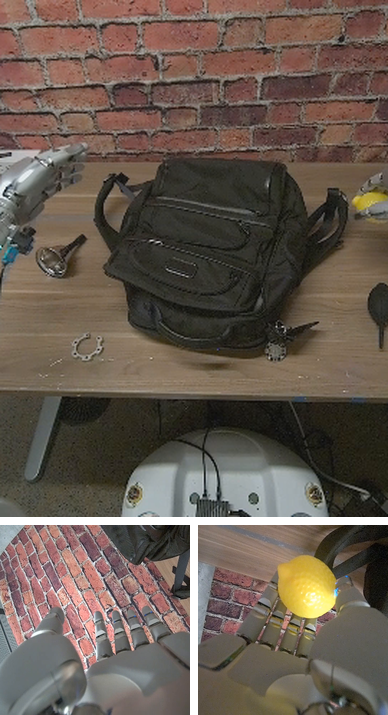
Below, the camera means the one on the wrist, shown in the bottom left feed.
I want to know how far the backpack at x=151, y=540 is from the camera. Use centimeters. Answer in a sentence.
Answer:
The backpack at x=151, y=540 appears at a camera distance of 25.8 centimeters.
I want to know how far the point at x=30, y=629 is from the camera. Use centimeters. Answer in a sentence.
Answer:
The point at x=30, y=629 appears at a camera distance of 71.6 centimeters.
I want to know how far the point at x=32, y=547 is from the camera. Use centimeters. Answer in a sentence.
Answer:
The point at x=32, y=547 appears at a camera distance of 83.1 centimeters.
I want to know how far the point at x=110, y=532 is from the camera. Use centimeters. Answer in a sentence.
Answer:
The point at x=110, y=532 appears at a camera distance of 34.5 centimeters.
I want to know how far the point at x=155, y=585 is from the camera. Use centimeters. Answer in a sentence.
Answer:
The point at x=155, y=585 appears at a camera distance of 53.8 centimeters.
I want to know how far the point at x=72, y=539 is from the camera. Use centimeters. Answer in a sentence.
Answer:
The point at x=72, y=539 appears at a camera distance of 72.1 centimeters.
